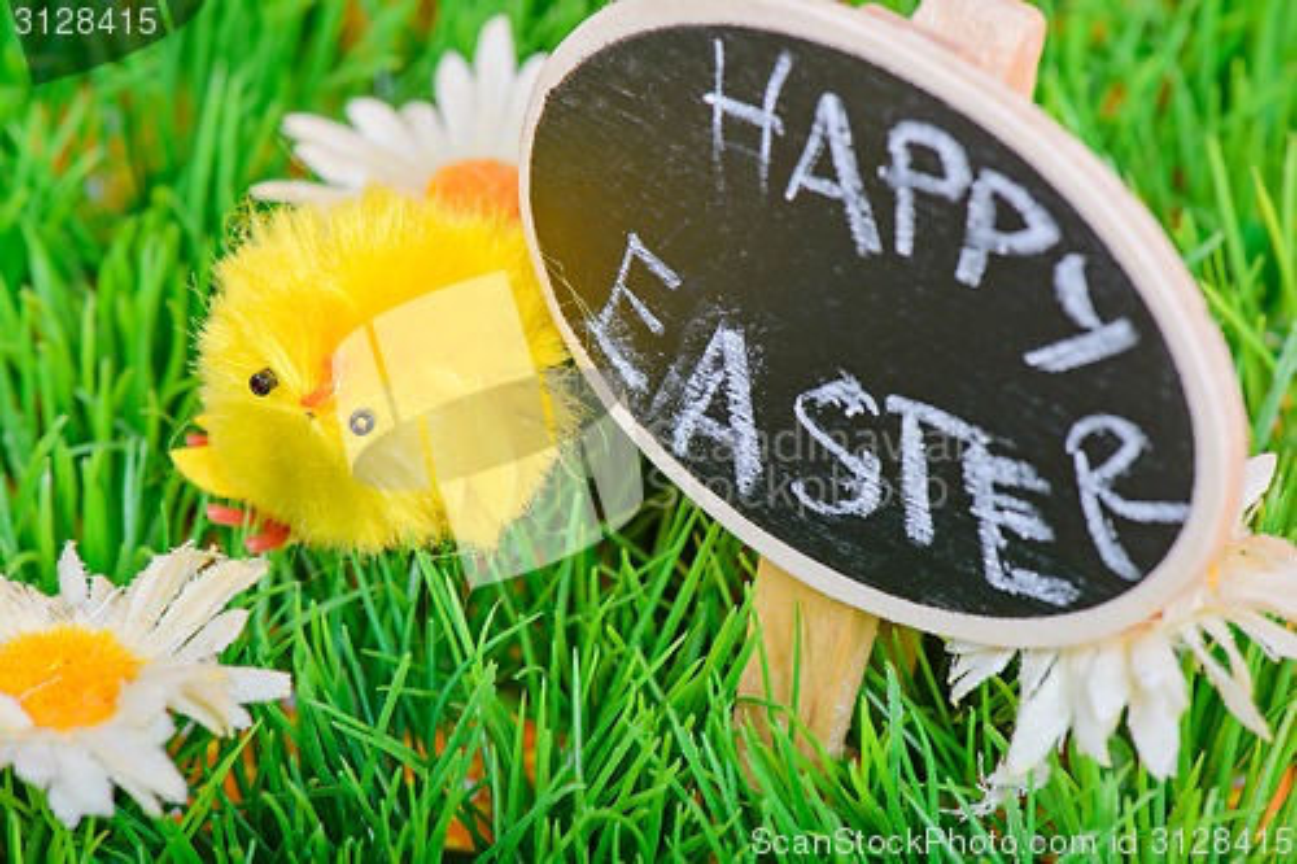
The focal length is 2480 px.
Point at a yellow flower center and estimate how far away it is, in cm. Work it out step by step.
Pixel: (478, 185)
Edge pixels: (429, 182), (517, 190)
Size in pixels = √((517 − 429)² + (190 − 182)²) = 88 px
True size ≈ 1.1 cm
Depth = focal length × true size / size in pixels = 2480 × 1.1 / 88 = 31.0 cm
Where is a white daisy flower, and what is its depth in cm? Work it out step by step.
Pixel: (418, 128)
Edge pixels: (255, 195), (538, 76)
Size in pixels = √((538 − 255)² + (195 − 76)²) = 307 px
True size ≈ 4.1 cm
Depth = focal length × true size / size in pixels = 2480 × 4.1 / 307 = 33.1 cm
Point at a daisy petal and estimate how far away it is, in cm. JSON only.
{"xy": [79, 787], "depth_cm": 25.1}
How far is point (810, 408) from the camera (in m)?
0.260
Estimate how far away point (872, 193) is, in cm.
24.4
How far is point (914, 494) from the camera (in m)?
0.256
